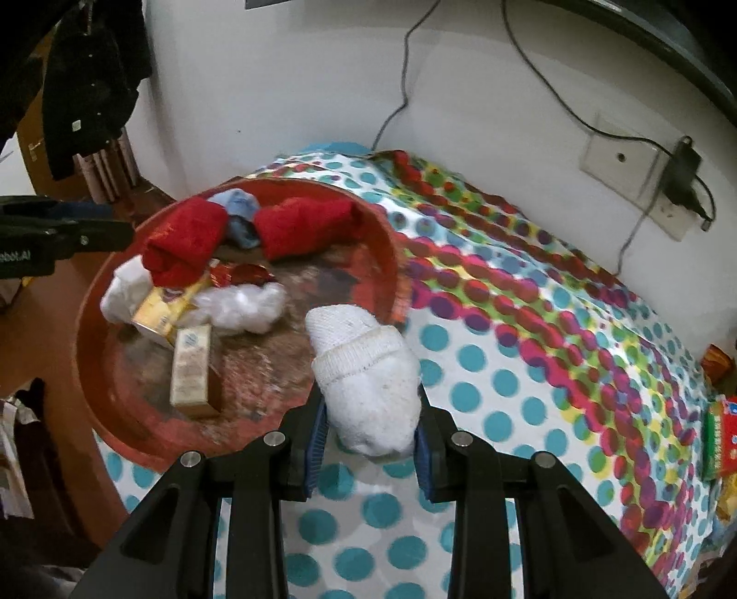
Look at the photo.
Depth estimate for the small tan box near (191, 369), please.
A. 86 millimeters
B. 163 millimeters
B
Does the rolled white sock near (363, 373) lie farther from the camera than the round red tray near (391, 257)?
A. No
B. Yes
A
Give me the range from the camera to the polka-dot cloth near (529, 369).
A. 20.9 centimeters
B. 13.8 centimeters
A
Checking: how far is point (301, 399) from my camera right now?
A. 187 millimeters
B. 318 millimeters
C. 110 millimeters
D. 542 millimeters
A
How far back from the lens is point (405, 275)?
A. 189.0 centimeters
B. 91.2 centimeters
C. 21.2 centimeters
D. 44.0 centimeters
C
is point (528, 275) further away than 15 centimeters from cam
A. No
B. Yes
B
